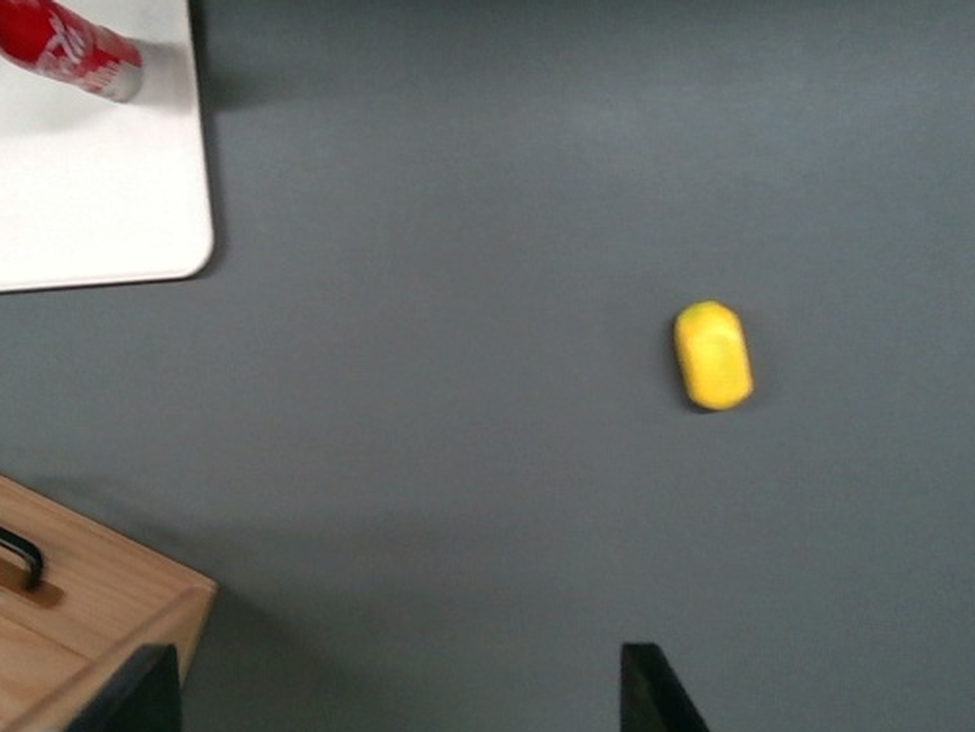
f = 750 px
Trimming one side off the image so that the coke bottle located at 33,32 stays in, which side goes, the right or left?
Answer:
right
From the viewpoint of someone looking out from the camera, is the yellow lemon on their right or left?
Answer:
right
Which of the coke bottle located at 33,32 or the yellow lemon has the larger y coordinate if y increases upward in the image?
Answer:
the coke bottle
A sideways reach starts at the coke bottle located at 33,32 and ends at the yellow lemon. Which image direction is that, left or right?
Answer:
right
